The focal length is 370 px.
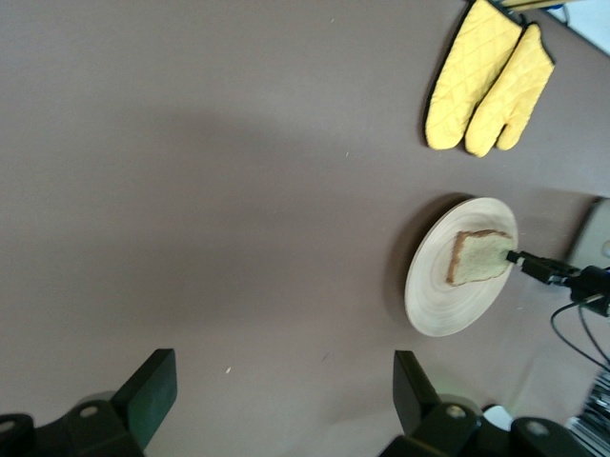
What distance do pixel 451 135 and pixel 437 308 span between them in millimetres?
356

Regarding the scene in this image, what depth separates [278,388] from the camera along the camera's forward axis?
0.67 metres

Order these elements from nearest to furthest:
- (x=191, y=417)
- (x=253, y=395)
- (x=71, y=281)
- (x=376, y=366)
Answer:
(x=71, y=281) → (x=191, y=417) → (x=253, y=395) → (x=376, y=366)

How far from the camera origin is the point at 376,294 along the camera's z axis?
0.70 m

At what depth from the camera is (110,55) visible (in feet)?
1.26

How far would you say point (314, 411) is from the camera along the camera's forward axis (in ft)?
2.41

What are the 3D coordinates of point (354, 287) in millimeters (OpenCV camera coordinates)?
(83, 98, 666)

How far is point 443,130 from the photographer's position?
610mm

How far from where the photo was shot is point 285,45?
46.5 cm

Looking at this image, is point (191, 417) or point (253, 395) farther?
point (253, 395)

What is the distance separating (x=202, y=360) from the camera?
57.0 cm

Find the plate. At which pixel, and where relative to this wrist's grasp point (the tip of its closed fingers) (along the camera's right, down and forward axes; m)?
(438, 295), offset (0.280, 0.068, 0.596)

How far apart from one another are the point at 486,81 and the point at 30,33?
63.0 cm

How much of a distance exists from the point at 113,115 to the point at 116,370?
1.123 ft

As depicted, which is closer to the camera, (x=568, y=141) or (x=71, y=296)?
(x=71, y=296)

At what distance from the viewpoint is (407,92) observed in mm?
575

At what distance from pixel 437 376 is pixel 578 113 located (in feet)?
2.23

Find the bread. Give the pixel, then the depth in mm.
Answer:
[477, 257], 746 mm

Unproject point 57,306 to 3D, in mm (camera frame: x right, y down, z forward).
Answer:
(-305, 90, 445)

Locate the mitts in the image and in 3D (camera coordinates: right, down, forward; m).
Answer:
[486, 81], at (0.301, -0.256, 0.619)
